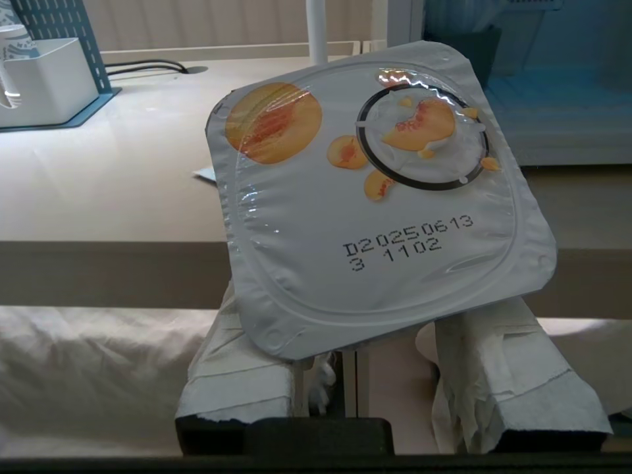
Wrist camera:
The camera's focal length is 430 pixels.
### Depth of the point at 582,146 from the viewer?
Around 454 mm

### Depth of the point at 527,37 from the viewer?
Around 587 mm

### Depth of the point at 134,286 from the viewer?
Around 464 mm

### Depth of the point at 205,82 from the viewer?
Around 857 mm

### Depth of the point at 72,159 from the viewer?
Around 588 mm

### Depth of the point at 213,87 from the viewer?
Around 821 mm

